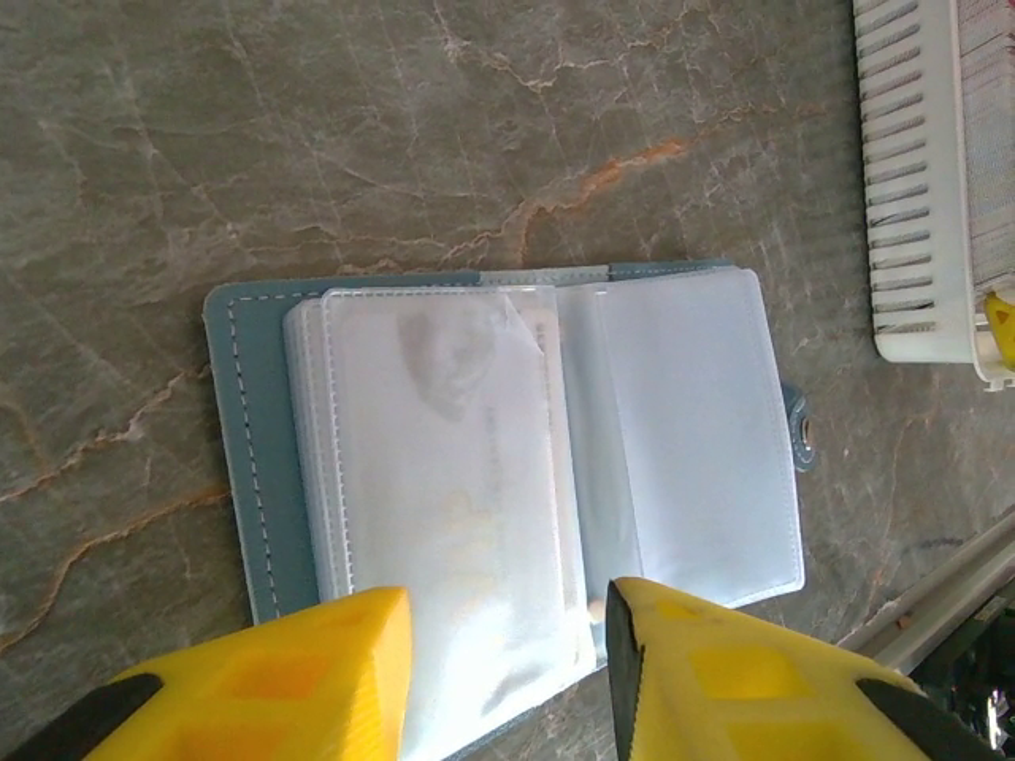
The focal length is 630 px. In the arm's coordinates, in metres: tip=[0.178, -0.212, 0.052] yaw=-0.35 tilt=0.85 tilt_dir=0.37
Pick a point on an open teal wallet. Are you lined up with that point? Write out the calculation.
Open teal wallet: at (254, 460)
Going straight down, the gripper lands at: (403, 576)
Offset right in the image ≈ -0.025 m
Offset up in the image ≈ 0.023 m
Image right, in the arm's axes = (cos(yaw), sin(yaw)) = (cos(-0.35), sin(-0.35)) = (0.939, -0.343)
Image up, in the arm's axes = (-sin(yaw), cos(yaw)) = (0.343, 0.939)
Move = offset right * image right + offset up * image up = -0.025 * (0.939, -0.343) + 0.023 * (0.343, 0.939) = (-0.016, 0.030) m
Goal = tip + move = (0.178, -0.212) + (-0.016, 0.030) = (0.162, -0.182) m
Length of the move = sqrt((-0.016)^2 + 0.030^2) = 0.034 m
Lined up (within 0.02 m)? 0.034 >= 0.02, so no
